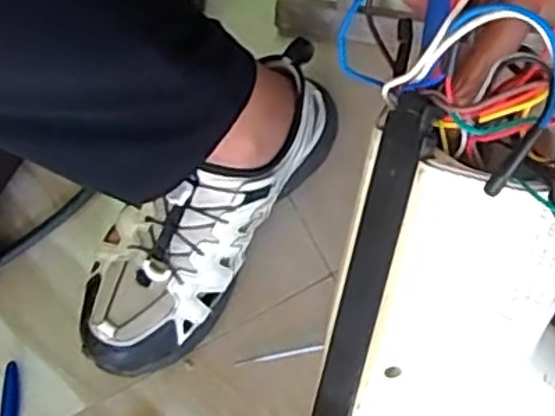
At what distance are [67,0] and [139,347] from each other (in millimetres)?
294

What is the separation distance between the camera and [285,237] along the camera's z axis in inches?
25.65

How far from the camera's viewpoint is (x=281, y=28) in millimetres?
719

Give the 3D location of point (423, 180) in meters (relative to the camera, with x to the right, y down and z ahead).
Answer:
(0.044, -0.009, 0.228)

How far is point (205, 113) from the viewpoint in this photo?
1.602 ft

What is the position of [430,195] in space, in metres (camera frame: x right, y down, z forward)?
(0.046, -0.004, 0.230)

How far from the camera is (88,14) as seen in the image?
0.388 meters

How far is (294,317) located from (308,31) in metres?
0.260

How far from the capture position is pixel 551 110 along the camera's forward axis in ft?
0.642

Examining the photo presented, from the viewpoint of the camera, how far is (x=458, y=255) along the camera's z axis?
9.38 inches

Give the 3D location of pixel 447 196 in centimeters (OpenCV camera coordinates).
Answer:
(5.1, -0.4, 23.0)

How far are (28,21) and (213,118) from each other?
6.05 inches

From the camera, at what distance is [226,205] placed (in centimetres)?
57.0

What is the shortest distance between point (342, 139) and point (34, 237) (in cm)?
27.3

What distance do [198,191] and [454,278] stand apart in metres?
0.345

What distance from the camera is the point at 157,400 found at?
24.66 inches

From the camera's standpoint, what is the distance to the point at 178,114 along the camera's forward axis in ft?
1.546
